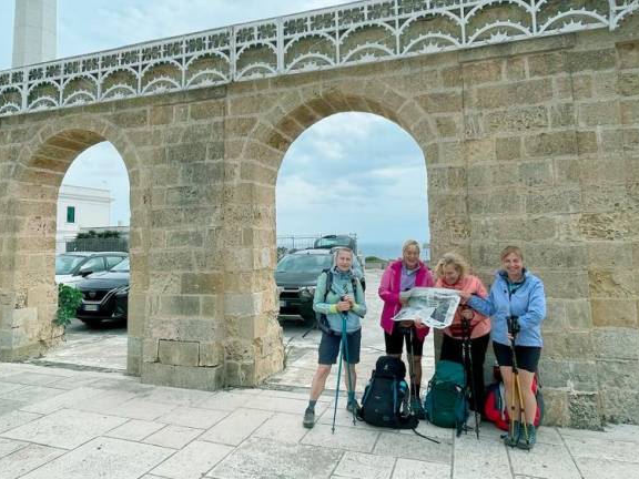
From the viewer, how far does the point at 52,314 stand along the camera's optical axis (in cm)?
663

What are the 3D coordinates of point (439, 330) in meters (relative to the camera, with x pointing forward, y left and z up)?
(4.07, -1.12, -0.85)

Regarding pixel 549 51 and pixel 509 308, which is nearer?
pixel 509 308

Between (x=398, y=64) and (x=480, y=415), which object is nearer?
(x=480, y=415)

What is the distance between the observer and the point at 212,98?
5.06 m

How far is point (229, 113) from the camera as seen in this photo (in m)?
5.00

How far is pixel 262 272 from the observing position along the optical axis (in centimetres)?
514

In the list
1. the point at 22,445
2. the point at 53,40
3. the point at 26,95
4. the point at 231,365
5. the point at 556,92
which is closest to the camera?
the point at 22,445

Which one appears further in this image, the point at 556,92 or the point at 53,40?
the point at 53,40

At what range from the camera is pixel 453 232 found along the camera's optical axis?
4.17m

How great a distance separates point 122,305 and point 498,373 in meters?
7.22

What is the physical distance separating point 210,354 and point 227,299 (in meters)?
0.61

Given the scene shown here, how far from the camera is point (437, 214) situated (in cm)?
421

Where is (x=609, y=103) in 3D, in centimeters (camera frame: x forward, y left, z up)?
(394, -260, 122)

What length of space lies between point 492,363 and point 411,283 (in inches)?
41.2

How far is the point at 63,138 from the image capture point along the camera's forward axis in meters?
5.85

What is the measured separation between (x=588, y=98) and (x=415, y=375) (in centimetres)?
297

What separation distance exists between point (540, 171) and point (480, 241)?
32.3 inches

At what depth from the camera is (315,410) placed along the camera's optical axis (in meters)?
4.09

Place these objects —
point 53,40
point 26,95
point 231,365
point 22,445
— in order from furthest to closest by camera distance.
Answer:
point 53,40 → point 26,95 → point 231,365 → point 22,445

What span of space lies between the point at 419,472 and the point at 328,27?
4265 millimetres

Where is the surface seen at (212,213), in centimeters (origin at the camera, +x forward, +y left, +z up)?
(488, 121, 29)

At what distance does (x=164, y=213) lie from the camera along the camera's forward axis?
505 cm
